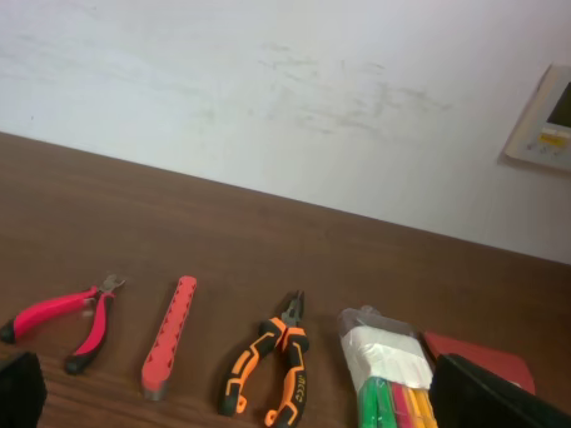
Could you work out how far sideways the hand has to go to line up with the marker pack at <386, 357>?
a: 12 cm to the left b: 12 cm to the right
=> b
Forward gap along the tool axis between gripper tips and the marker pack at <386, 357>?
a: 12 cm b: 17 cm
=> b
